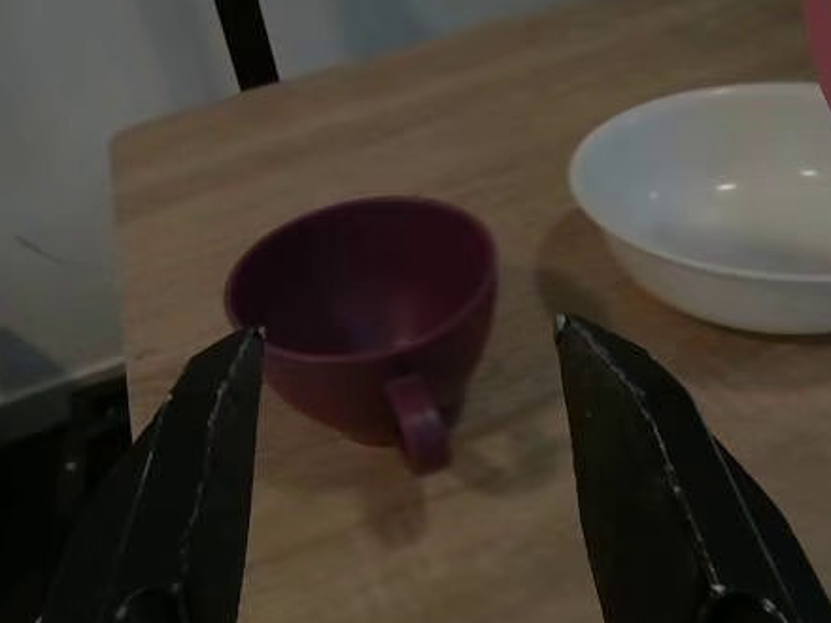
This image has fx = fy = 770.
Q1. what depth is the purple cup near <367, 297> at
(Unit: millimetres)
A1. That's 306 mm.

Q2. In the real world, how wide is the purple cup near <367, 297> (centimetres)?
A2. I'd say 9.6 cm.

